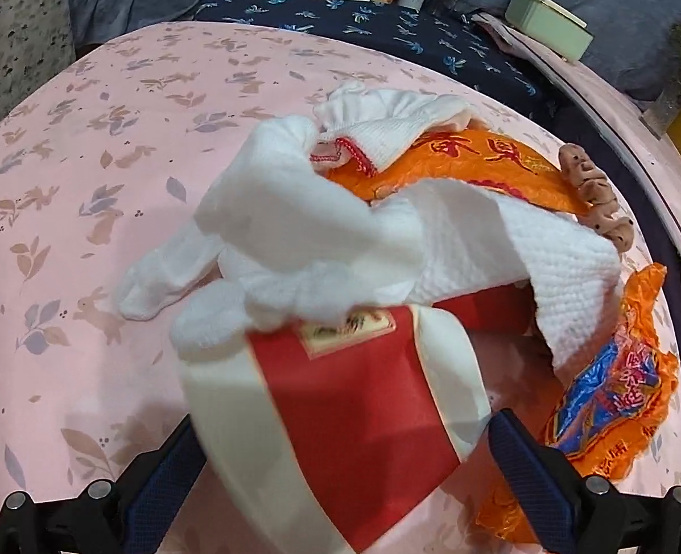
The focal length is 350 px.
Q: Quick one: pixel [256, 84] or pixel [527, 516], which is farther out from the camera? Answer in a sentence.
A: It would be pixel [256, 84].
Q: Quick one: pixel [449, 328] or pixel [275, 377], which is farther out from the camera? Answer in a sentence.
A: It would be pixel [449, 328].
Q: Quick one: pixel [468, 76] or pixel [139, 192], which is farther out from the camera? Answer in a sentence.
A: It would be pixel [468, 76].
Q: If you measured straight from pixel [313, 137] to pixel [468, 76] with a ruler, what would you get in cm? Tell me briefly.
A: 55.8 centimetres or so.
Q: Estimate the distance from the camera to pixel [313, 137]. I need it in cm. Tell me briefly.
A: Maybe 11.1 centimetres.
